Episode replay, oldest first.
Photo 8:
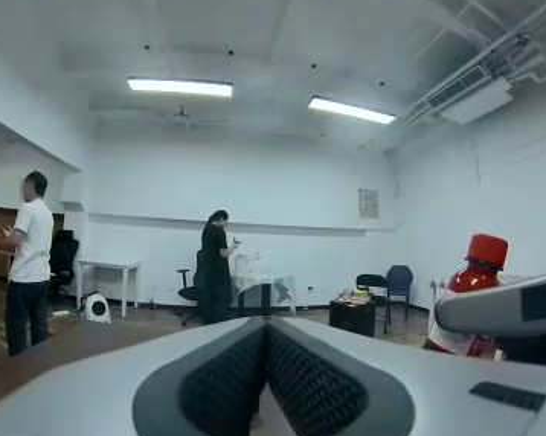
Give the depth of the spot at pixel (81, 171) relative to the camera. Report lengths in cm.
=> 326 centimetres
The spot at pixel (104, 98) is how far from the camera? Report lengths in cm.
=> 318 centimetres
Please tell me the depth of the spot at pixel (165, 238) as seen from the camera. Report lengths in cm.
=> 373 centimetres
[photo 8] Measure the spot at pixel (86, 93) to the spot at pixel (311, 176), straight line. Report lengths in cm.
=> 441 centimetres
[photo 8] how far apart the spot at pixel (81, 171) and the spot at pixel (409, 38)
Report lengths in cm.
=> 544 centimetres
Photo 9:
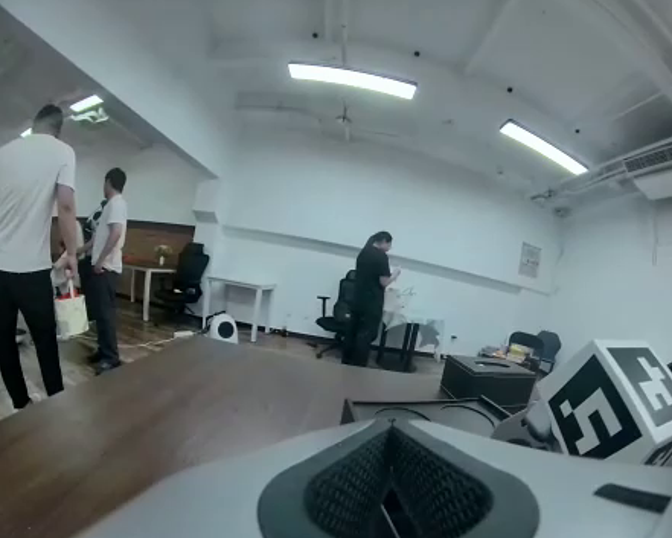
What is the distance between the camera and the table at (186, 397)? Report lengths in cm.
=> 38 centimetres
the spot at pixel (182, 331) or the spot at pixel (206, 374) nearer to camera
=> The spot at pixel (206, 374)
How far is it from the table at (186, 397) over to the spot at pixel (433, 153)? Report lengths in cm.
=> 421 centimetres
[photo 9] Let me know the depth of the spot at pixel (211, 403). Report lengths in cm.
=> 38 centimetres
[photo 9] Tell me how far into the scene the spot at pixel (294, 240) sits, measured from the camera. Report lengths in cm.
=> 366 centimetres
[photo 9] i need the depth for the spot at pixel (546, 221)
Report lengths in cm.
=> 328 centimetres
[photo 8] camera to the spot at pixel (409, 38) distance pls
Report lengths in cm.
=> 220 centimetres
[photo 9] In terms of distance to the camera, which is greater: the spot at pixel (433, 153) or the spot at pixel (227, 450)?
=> The spot at pixel (433, 153)
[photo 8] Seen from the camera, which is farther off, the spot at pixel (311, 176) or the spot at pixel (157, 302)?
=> The spot at pixel (311, 176)
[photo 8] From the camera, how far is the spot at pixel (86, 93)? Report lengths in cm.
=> 295 centimetres
